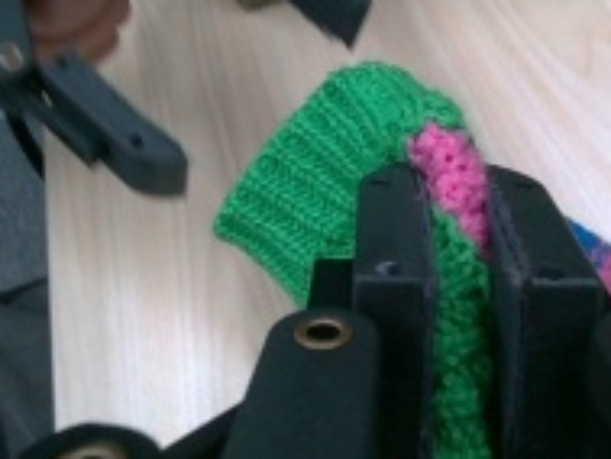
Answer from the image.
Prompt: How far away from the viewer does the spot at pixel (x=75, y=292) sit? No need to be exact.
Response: Roughly 29 centimetres

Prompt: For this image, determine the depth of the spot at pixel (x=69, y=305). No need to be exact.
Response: Roughly 29 centimetres

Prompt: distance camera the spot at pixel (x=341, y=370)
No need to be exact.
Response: Roughly 7 centimetres

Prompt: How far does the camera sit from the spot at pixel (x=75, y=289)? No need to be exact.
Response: Roughly 29 centimetres

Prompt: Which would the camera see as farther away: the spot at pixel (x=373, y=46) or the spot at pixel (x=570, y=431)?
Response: The spot at pixel (x=373, y=46)

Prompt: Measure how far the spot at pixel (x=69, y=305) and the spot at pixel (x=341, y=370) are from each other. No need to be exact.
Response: Roughly 24 centimetres

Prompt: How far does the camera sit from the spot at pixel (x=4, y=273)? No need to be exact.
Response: Roughly 111 centimetres

